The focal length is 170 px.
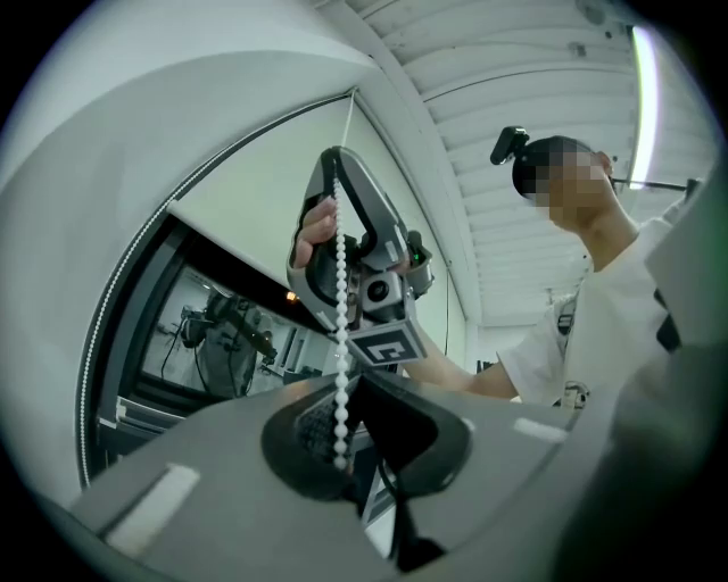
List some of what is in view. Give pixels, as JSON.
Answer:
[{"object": "bead chain", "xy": [339, 318]}]

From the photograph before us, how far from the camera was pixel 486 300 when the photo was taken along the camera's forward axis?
8.536 ft

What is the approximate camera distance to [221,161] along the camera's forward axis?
0.678ft

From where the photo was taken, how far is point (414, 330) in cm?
11.6

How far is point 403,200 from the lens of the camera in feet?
2.925

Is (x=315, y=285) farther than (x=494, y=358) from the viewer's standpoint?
No

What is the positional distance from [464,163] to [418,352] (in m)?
1.563

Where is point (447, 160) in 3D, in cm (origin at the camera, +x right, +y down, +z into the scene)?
(63.3, -95.5, 101.3)

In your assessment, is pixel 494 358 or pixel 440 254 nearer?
pixel 440 254

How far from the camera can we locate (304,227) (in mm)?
113

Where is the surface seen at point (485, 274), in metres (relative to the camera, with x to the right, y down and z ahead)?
(1.709, -0.212, 2.079)

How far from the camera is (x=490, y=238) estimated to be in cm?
155.8

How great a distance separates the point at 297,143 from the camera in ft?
1.127

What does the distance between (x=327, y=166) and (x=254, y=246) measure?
0.225m

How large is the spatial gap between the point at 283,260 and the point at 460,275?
6.566 ft

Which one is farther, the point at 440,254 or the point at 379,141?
the point at 440,254

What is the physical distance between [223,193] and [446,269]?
71.99 inches

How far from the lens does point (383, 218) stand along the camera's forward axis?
0.128m
